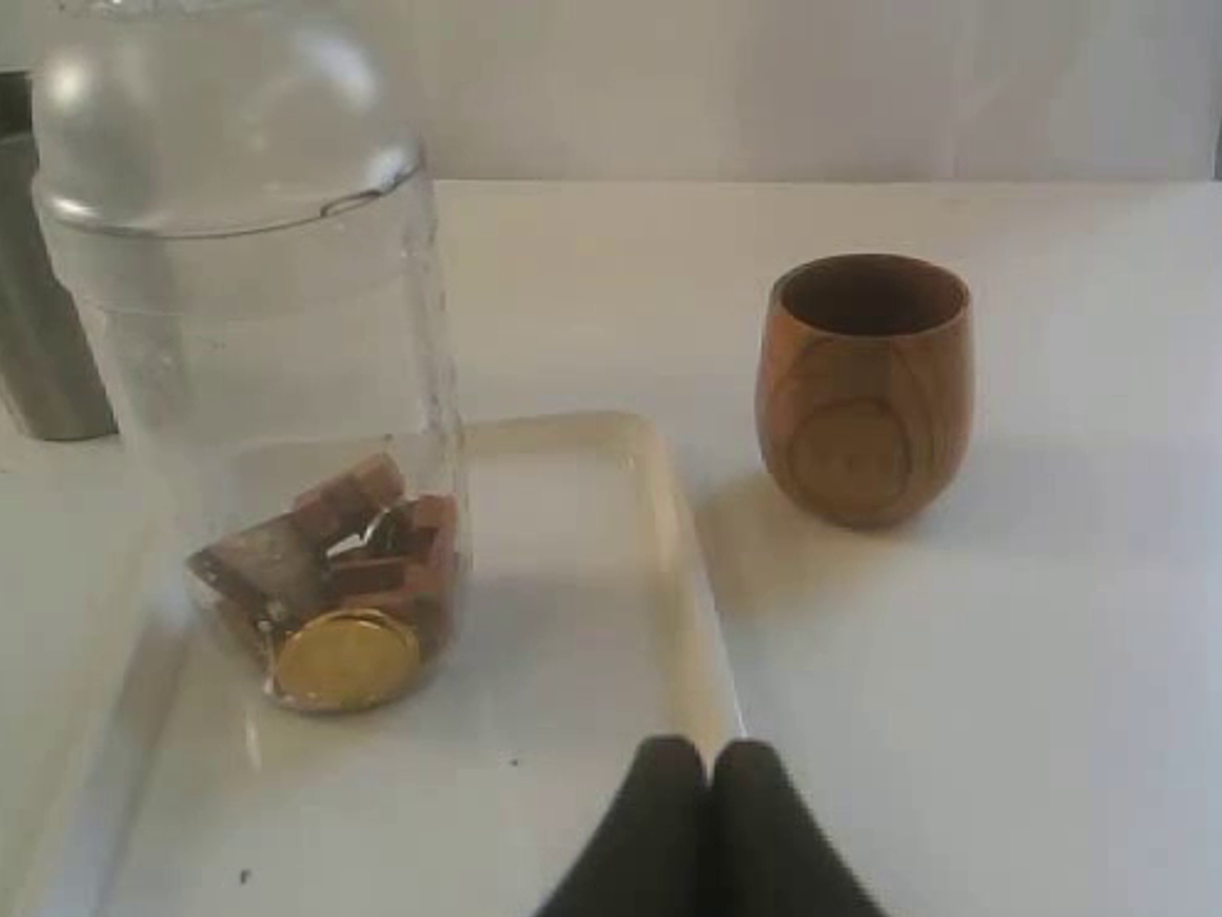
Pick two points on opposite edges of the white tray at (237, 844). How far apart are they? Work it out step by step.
True size: about 21.1 cm
Edge pixels: (27, 882), (709, 590)
Size in pixels = sqrt((709 - 27)^2 + (882 - 590)^2) = 742 px
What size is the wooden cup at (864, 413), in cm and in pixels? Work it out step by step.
True size: about 10.3 cm
Edge pixels: (864, 255), (864, 526)
Size in pixels = 526 - 255 = 271 px
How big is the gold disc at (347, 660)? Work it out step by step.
True size: about 4.2 cm
Edge pixels: (273, 667), (420, 654)
Size in pixels = sqrt((420 - 273)^2 + (667 - 654)^2) = 148 px
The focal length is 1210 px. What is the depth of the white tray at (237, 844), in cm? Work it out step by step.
Depth = focal length * true size / size in pixels = 1210 * 21.1 / 742 = 34.4 cm
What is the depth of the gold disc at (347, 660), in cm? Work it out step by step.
Depth = focal length * true size / size in pixels = 1210 * 4.2 / 148 = 34.3 cm
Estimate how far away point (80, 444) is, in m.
0.513
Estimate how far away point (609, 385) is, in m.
0.548
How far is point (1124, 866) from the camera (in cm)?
32.4
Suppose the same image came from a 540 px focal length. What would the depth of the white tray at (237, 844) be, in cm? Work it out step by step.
Depth = focal length * true size / size in pixels = 540 * 21.1 / 742 = 15.4 cm
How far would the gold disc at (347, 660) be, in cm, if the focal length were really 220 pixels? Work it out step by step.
Depth = focal length * true size / size in pixels = 220 * 4.2 / 148 = 6.2 cm
